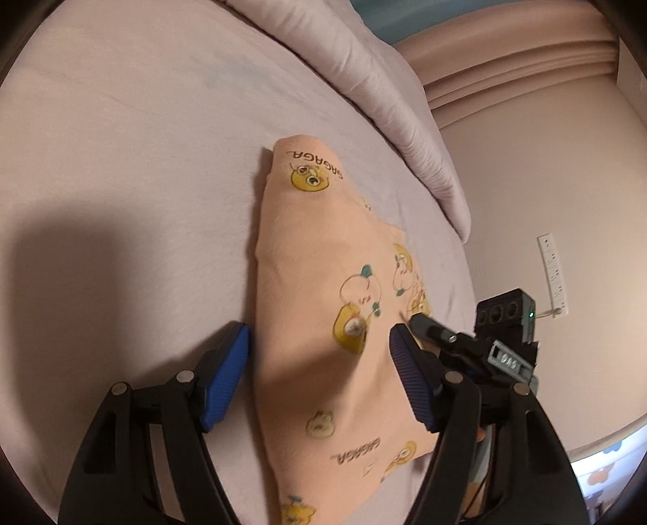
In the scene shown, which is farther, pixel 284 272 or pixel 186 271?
pixel 284 272

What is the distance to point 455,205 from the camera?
60.1cm

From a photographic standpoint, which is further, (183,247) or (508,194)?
(508,194)

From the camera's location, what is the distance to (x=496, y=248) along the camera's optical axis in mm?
1014

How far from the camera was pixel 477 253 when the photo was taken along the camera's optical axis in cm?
107.6

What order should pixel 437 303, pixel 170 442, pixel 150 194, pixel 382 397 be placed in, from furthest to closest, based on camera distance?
pixel 437 303 → pixel 382 397 → pixel 150 194 → pixel 170 442

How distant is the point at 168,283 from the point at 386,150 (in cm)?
36.3

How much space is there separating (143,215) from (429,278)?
1.141ft

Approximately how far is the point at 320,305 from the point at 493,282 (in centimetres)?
123.0

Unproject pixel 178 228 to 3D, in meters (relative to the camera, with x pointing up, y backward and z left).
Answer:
(0.014, -0.084, 0.056)

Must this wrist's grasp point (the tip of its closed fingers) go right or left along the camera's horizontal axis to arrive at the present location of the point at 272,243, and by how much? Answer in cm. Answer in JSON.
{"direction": "left", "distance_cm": 2.2}

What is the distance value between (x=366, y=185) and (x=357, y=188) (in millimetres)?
26

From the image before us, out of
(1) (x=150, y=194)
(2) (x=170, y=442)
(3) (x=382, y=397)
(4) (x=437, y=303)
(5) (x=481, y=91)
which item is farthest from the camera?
(5) (x=481, y=91)

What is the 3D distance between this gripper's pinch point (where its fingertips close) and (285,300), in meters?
0.039

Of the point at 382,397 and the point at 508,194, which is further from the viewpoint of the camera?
the point at 508,194

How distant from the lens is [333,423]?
0.090 metres

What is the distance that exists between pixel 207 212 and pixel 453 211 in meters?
0.685

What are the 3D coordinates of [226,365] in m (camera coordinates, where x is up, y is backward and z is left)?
(-0.034, -0.075, 0.033)

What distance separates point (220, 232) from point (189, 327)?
43mm

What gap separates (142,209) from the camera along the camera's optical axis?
0.239 feet

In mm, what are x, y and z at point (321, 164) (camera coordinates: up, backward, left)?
(56, -132, 1)

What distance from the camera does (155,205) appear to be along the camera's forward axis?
78mm

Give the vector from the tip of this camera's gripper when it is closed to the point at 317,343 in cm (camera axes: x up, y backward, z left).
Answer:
(0.2, 3.0, 0.3)

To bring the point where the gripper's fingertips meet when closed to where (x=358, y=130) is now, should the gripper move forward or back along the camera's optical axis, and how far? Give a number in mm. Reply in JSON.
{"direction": "forward", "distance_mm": 149}

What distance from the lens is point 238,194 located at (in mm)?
113

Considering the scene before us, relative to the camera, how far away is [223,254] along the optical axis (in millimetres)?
98

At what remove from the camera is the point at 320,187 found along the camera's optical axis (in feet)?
0.404
